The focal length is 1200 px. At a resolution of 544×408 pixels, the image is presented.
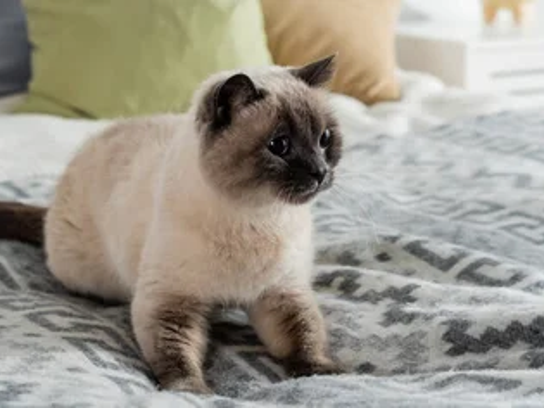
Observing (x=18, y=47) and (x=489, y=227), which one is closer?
(x=489, y=227)

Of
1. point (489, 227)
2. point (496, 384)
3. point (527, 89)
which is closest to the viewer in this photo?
point (496, 384)

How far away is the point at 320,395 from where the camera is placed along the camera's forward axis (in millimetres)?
1071

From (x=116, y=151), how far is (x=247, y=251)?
12.9 inches

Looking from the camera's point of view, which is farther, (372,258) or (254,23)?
(254,23)

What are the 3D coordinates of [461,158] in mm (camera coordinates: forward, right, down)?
(2132, 337, -81)

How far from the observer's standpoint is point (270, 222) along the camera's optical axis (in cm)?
127

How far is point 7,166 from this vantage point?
206 centimetres

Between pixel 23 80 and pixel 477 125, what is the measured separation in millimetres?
1015

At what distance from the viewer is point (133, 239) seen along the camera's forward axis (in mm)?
1380

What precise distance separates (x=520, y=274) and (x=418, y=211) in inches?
16.2

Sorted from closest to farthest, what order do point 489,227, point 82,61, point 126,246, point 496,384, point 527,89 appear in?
point 496,384 < point 126,246 < point 489,227 < point 82,61 < point 527,89

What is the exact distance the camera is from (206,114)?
3.98 ft

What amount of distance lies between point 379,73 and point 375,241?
1.17 meters

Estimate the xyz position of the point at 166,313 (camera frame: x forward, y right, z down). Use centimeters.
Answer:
(126, -11, 12)

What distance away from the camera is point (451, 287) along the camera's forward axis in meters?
1.38

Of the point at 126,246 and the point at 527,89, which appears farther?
the point at 527,89

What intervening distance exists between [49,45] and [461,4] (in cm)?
152

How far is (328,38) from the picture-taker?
2.73 metres

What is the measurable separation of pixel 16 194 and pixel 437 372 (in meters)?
0.97

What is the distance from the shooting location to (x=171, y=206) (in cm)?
127

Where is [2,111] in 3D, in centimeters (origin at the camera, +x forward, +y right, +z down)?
(256, -57, -20)

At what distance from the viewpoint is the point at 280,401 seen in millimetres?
1088
